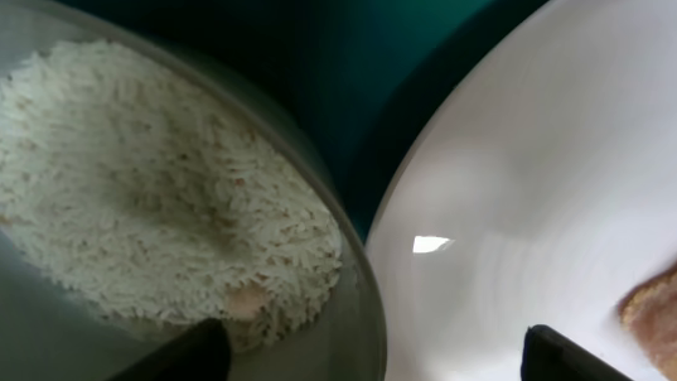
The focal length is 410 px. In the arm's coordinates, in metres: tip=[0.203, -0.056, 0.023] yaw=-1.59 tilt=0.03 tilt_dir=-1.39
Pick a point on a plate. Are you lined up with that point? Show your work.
Plate: at (590, 163)
Where the gripper would land: (371, 289)
Gap right in the picture ≈ 0.056 m
Gap up in the picture ≈ 0.033 m
Picture right, in the arm's axes = (cos(yaw), sin(yaw)) = (cos(-1.59), sin(-1.59)) = (-0.019, -1.000)
Picture up, in the arm's axes = (-sin(yaw), cos(yaw)) = (1.000, -0.019)
Move = gap right × picture right + gap up × picture up = 0.056 × (-0.019, -1.000) + 0.033 × (1.000, -0.019) = (0.032, -0.057) m
New position = tip + move = (0.203, -0.056) + (0.032, -0.057) = (0.235, -0.113) m
Distance to move = √(0.032² + (-0.057)²) = 0.065 m
Lined up (within 0.02 m)? 0.065 ≥ 0.02, so no
